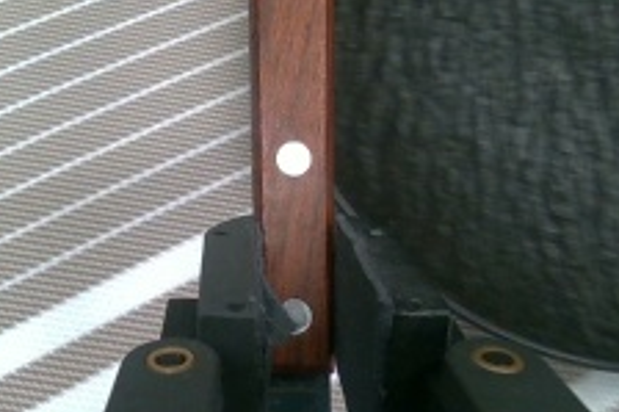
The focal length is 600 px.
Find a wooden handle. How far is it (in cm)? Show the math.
Position in the image: (297, 59)
Opposite edges: (255, 150), (330, 150)
Span in pixels = 330 - 255 = 75 px
Real span: about 1.2 cm
Distance from the camera = focal length * real span / span in pixels = 600 * 1.2 / 75 = 9.6 cm
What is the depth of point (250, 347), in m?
0.077
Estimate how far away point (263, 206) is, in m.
0.102
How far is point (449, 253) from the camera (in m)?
0.166
